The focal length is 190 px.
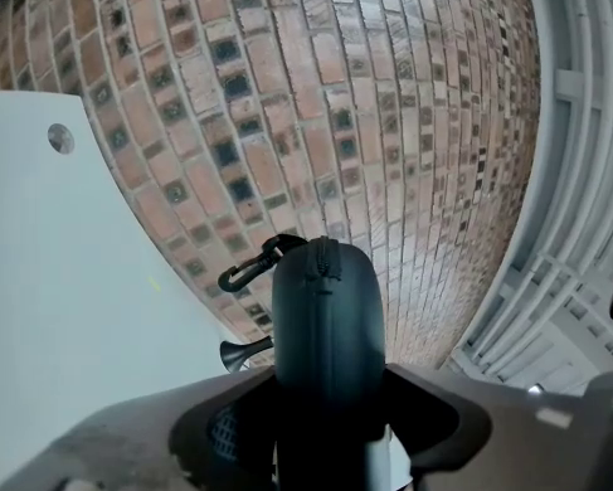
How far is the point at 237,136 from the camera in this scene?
33.7 cm

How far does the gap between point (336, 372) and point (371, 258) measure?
0.54 m

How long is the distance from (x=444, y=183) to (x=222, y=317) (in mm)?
807

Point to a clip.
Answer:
(251, 262)

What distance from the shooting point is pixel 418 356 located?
1282 millimetres

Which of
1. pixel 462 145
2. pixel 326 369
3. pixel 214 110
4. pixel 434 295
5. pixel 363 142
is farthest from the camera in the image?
pixel 434 295

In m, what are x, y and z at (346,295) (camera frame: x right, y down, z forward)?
(0.019, 0.024, 0.088)

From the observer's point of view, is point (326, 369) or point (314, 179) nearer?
point (326, 369)

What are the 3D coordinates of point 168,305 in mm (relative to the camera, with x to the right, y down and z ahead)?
(-289, 115, 340)

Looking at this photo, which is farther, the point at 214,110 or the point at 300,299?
the point at 214,110

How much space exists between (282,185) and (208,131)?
179mm

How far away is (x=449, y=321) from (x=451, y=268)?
70.4 cm

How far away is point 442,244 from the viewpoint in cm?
65.0

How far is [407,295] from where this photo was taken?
0.74 meters

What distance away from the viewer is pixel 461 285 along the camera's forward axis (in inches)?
34.76

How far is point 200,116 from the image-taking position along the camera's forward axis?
11.85 inches

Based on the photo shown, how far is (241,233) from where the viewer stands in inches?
16.80

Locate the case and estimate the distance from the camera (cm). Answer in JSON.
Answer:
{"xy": [329, 319], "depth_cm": 8.3}

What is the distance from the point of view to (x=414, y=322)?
2.961 ft
